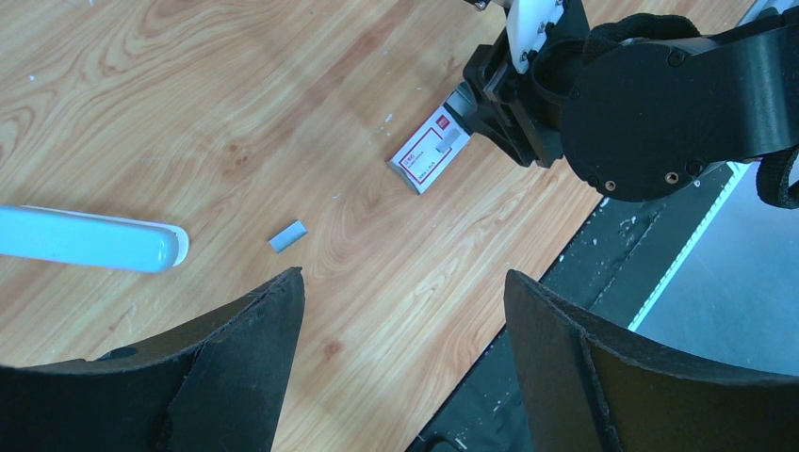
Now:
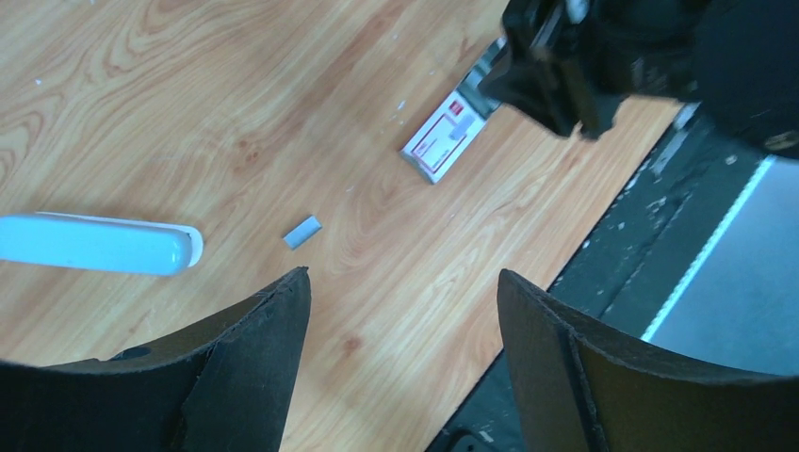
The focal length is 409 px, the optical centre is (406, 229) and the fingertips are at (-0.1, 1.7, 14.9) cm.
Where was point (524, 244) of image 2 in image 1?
[502, 255]
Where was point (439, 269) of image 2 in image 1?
[420, 277]
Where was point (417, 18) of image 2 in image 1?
[407, 36]
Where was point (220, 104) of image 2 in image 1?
[213, 108]
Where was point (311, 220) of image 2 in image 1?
[297, 224]
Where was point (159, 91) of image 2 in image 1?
[153, 93]
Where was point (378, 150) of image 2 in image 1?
[365, 160]
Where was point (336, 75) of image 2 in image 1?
[327, 87]
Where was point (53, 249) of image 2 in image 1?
[39, 241]
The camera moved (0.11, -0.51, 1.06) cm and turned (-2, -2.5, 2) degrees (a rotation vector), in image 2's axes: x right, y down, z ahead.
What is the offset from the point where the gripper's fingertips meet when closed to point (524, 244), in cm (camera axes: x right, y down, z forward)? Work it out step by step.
In image 1: (502, 255)
Lens distortion: small
Without the rotation = (502, 255) rotated by (2, 2.5, -2) degrees = (521, 237)
Disparity in y = 237 - 244 = -7 px, too small to triangulate
Depth ~ 37.0 cm
Right of the camera = (x - centre x) * depth / focal length = (524 - 406) * 37.0 / 409 = 10.7 cm
Down from the camera = (y - centre y) * depth / focal length = (244 - 229) * 37.0 / 409 = 1.4 cm
From the fingertips = (right, down, depth) - fingertips = (10.7, 1.4, 37.0) - (-0.1, 1.7, 14.9) = (10.8, -0.3, 22.1) cm
Is that point where the fingertips would close? no
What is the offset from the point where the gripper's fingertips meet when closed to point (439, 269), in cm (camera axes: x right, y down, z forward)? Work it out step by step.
In image 1: (420, 277)
Lens distortion: small
Without the rotation = (420, 277) rotated by (2, 2.5, -2) degrees = (439, 262)
Disparity in y = 262 - 269 = -7 px, too small to triangulate
Depth ~ 34.9 cm
Right of the camera = (x - centre x) * depth / focal length = (439 - 406) * 34.9 / 409 = 2.8 cm
Down from the camera = (y - centre y) * depth / focal length = (269 - 229) * 34.9 / 409 = 3.4 cm
From the fingertips = (right, down, depth) - fingertips = (2.8, 3.4, 34.9) - (-0.1, 1.7, 14.9) = (2.9, 1.7, 20.0) cm
Is that point where the fingertips would close? no
